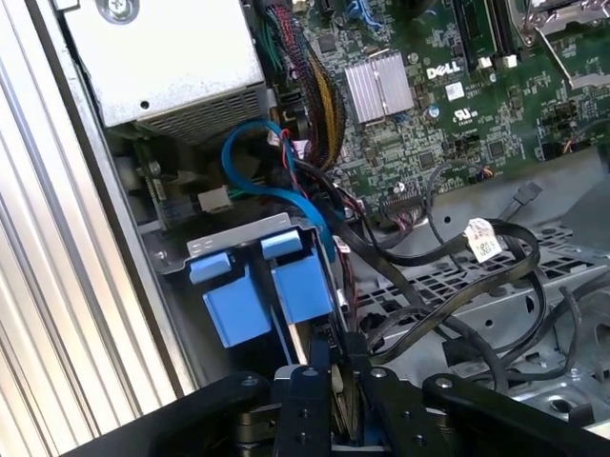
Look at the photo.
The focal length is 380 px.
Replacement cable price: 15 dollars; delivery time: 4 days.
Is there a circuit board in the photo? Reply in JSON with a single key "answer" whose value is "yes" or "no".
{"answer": "yes"}

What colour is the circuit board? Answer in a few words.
Green

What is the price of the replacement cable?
The replacement cable costs 15 dollars.

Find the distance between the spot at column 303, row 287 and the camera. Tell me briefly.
It's about 16.2 cm away.

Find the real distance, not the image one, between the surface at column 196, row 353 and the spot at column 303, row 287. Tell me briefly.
About 5.8 cm.

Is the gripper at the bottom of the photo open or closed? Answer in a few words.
Closed, or nearly so

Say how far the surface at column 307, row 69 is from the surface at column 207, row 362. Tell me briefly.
16.2 cm

